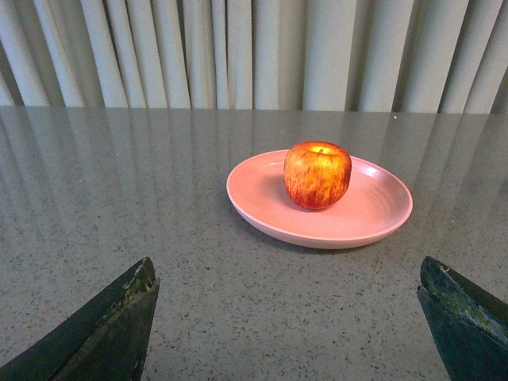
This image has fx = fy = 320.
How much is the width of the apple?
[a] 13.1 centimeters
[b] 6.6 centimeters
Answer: b
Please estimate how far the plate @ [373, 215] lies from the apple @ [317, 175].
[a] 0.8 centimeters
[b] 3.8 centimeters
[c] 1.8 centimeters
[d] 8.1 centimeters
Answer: d
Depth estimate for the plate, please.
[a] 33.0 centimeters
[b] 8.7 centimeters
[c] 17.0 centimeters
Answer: a
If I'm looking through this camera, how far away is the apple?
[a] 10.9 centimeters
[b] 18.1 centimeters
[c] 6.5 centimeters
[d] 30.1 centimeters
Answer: d
